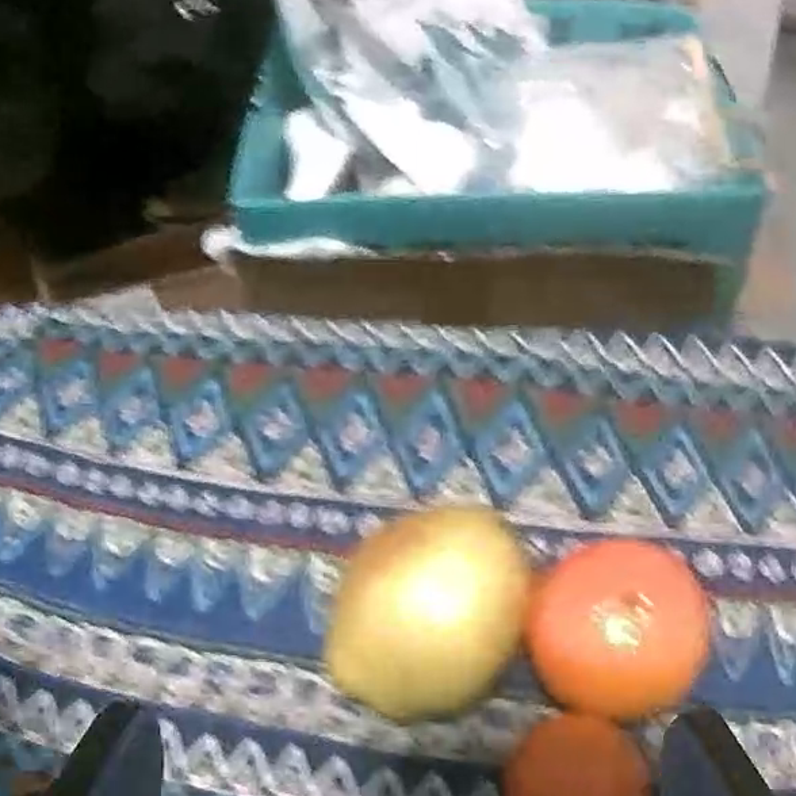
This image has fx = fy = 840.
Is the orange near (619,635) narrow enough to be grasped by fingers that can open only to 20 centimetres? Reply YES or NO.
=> YES
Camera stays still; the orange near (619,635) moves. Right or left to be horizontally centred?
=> left
